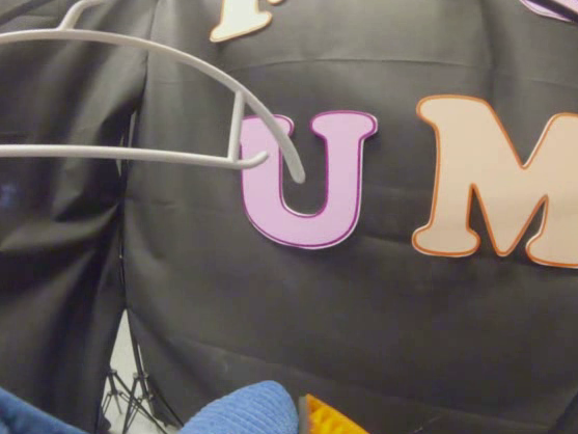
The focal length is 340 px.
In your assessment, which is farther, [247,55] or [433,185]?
[247,55]

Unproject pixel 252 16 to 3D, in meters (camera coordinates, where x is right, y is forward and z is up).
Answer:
(-0.085, 0.679, 0.575)

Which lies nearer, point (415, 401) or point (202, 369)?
point (415, 401)

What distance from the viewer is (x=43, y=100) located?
596mm

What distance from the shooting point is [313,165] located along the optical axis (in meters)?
0.62

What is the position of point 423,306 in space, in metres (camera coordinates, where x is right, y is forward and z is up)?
(0.247, 0.543, -0.177)

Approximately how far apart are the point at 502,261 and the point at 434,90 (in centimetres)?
35.2

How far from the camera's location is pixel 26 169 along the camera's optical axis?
0.54 metres

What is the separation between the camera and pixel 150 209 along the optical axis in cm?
81.9

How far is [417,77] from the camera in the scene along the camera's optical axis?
51.7cm

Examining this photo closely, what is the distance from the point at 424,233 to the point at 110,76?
903 millimetres

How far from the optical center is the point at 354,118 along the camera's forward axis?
56.4cm

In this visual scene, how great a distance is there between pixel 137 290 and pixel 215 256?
1.020 ft

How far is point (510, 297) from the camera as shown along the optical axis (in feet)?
1.56

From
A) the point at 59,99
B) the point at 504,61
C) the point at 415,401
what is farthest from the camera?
the point at 59,99

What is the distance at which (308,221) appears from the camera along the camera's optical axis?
62.9 cm

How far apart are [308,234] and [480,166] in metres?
0.34

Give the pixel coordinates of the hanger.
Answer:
(54, 100)
